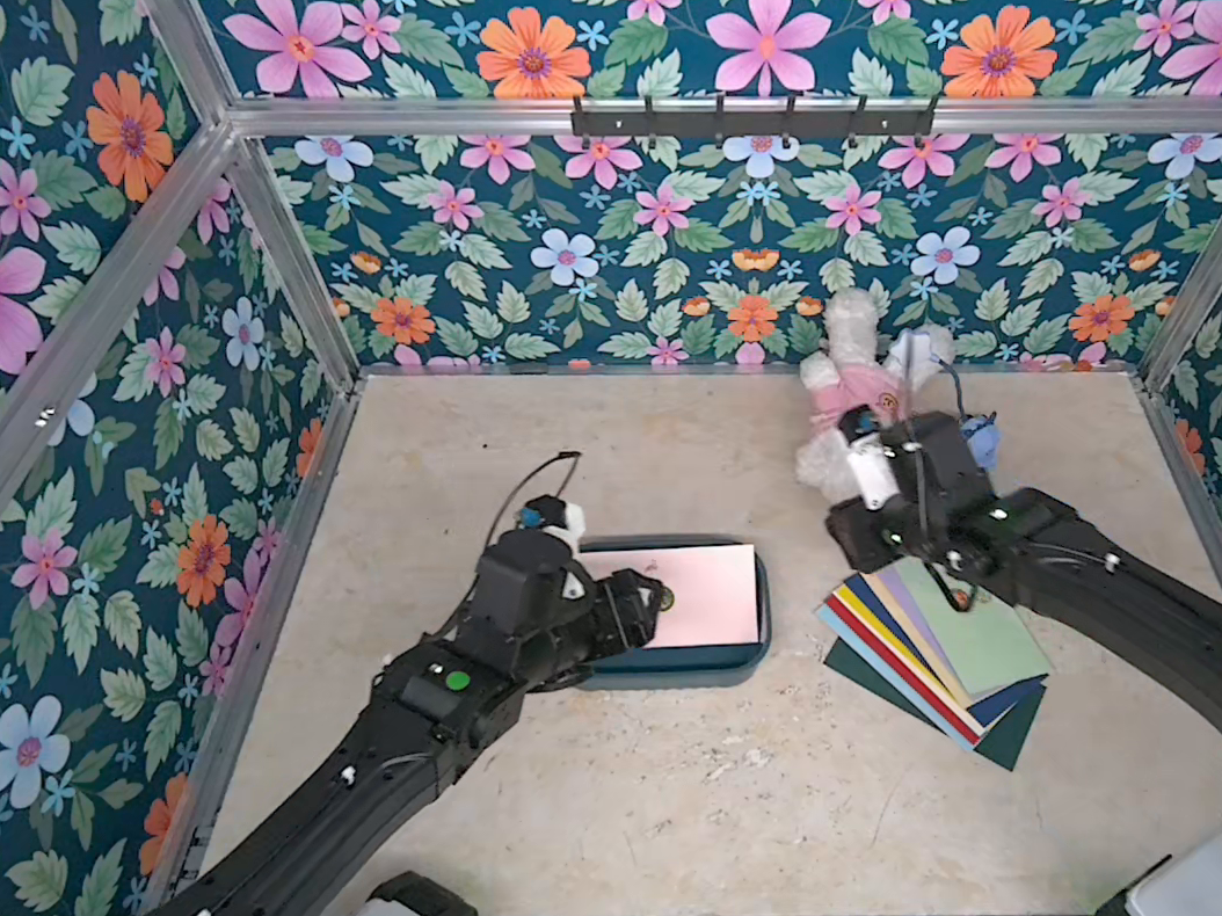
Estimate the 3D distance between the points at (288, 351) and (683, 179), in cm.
57.5
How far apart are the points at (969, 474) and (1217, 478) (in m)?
0.657
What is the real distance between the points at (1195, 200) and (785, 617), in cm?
72.5
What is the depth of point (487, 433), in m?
1.153
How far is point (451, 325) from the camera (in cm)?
120.0
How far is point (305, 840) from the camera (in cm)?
47.0
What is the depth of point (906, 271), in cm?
113.7
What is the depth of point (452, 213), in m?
1.060
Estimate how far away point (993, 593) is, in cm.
63.1
